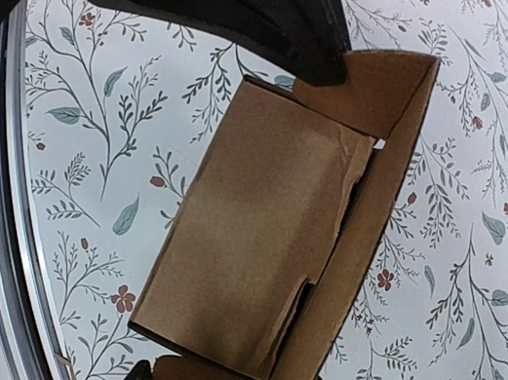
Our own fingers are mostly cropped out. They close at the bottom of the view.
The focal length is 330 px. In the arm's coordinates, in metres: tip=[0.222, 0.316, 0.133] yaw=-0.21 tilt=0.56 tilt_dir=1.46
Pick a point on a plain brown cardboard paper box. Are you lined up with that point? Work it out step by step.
Plain brown cardboard paper box: pixel (253, 285)
Where the gripper would land: (224, 352)
Offset right in the picture ≈ 0.011 m
Offset up in the picture ≈ 0.026 m
Picture right, in the arm's axes = (cos(yaw), sin(yaw)) = (cos(-0.21), sin(-0.21)) = (0.978, -0.208)
Picture up, in the arm's axes = (-sin(yaw), cos(yaw)) = (0.208, 0.978)
Move = offset right * picture right + offset up * picture up = 0.011 * (0.978, -0.208) + 0.026 * (0.208, 0.978) = (0.016, 0.023) m
Target = tip + move = (0.222, 0.316) + (0.016, 0.023) = (0.238, 0.339) m
Distance to move = sqrt(0.016^2 + 0.023^2) = 0.028 m
Lined up (within 0.02 m)? 0.028 >= 0.02, so no
